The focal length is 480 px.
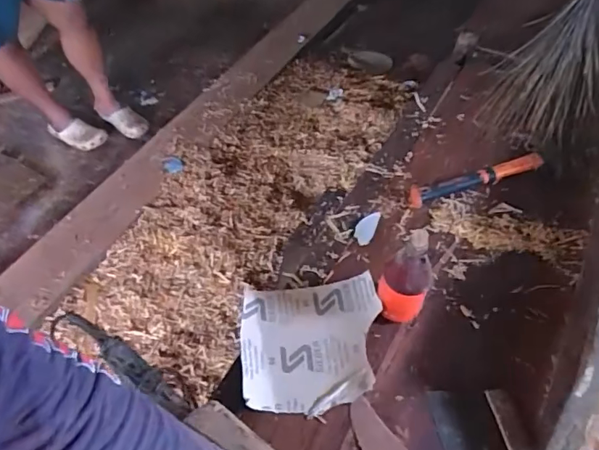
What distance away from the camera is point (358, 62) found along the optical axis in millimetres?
2371

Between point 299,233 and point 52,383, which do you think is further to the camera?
point 299,233

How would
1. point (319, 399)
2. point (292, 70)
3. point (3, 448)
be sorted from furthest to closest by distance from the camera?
1. point (292, 70)
2. point (319, 399)
3. point (3, 448)

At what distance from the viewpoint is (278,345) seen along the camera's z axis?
71.4 cm

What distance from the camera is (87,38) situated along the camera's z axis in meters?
1.902

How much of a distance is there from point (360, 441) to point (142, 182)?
147.8 centimetres

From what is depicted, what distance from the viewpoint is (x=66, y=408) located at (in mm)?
368

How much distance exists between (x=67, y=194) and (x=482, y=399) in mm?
1800

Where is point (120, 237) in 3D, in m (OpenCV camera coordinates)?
(-0.635, 0.045, 1.716)

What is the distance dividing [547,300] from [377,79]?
5.128 feet

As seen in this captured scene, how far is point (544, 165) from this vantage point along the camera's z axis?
94.5cm

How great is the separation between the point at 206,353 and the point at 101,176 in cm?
97.3

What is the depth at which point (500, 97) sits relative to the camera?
1.038 m

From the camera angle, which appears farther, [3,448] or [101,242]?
[101,242]

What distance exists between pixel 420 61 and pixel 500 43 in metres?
1.166

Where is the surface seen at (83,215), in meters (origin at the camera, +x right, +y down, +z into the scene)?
(-0.794, -0.033, 1.785)

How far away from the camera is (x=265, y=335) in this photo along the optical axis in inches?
28.41

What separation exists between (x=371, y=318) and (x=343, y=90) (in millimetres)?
1643

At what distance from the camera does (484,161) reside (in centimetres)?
97.2

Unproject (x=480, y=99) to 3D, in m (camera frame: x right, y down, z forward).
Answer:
(0.395, -0.273, 1.059)

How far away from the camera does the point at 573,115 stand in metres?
0.941

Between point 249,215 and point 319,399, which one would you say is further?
point 249,215

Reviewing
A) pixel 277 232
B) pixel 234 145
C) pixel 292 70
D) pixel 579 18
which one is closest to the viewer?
pixel 579 18
